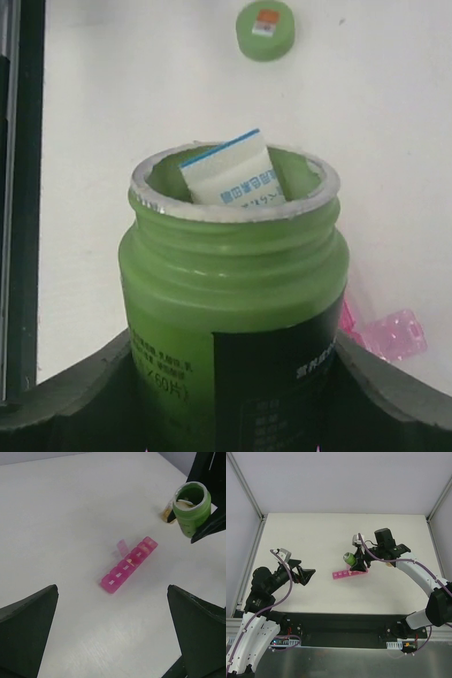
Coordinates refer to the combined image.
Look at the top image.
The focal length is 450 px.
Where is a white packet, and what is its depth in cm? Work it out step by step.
Position in the image: (226, 181)
Opposite edges: (192, 194), (271, 165)
Span in pixels = sqrt((271 - 192)^2 + (194 - 165)^2) = 84 px
Actual span ≈ 2.0 cm
Depth = focal length * actual span / span in pixels = 450 * 2.0 / 84 = 10.7 cm
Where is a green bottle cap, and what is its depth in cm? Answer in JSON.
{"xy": [265, 28], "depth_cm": 36.7}
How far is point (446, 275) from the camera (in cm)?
32.0
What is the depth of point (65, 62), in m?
0.408
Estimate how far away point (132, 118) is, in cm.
38.5
